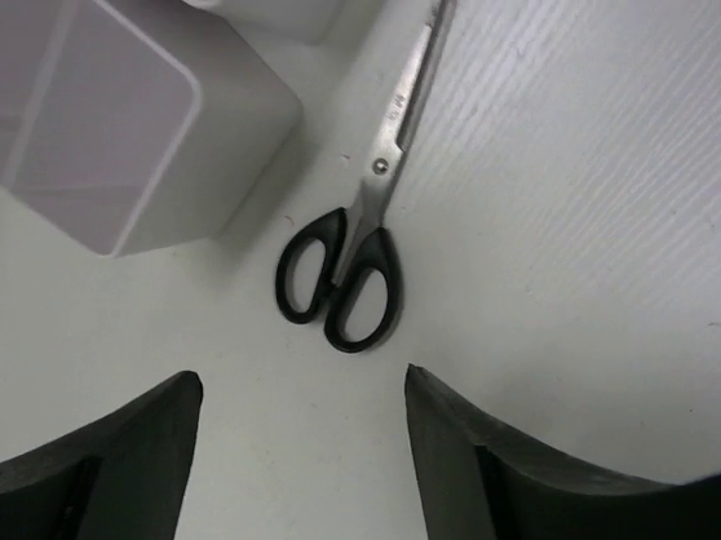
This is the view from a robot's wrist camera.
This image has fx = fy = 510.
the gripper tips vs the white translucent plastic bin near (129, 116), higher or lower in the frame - lower
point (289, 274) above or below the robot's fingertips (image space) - above
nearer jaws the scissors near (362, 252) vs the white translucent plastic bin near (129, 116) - the scissors
